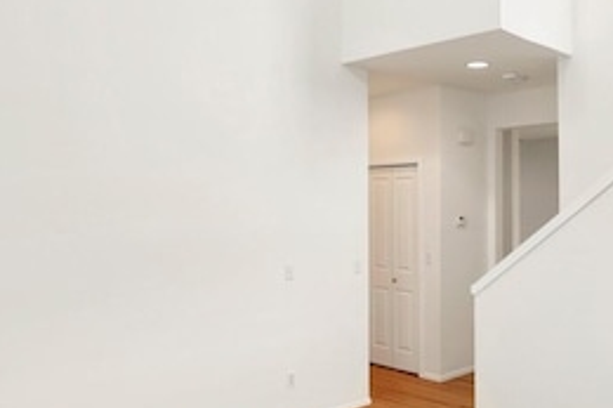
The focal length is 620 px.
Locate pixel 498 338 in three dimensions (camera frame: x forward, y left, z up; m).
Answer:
(3.52, -1.15, -0.80)

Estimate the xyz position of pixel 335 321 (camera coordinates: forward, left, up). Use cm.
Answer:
(478, -26, -93)

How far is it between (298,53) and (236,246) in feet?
4.87

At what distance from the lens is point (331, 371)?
474 centimetres

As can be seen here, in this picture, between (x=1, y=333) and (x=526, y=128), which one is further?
(x=526, y=128)

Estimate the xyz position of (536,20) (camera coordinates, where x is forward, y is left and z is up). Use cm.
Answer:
(408, -158, 124)

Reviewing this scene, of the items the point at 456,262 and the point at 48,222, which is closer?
the point at 48,222

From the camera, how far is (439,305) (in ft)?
18.5

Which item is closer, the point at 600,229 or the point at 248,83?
the point at 600,229

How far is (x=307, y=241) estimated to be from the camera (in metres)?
4.61

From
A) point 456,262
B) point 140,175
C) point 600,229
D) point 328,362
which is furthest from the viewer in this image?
point 456,262

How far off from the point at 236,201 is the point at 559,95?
2505 millimetres

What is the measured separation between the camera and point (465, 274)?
5.87 meters

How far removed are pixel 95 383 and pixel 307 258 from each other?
5.50 ft

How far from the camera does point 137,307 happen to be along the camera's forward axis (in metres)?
3.81

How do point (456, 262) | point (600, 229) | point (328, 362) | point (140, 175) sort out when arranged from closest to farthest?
point (600, 229) < point (140, 175) < point (328, 362) < point (456, 262)

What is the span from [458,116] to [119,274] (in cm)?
347

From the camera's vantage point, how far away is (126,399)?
3.75m

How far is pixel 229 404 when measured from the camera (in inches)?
165

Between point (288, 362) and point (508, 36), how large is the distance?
8.93 feet

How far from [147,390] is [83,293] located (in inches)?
28.5

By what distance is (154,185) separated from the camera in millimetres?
3888

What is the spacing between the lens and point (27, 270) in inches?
135
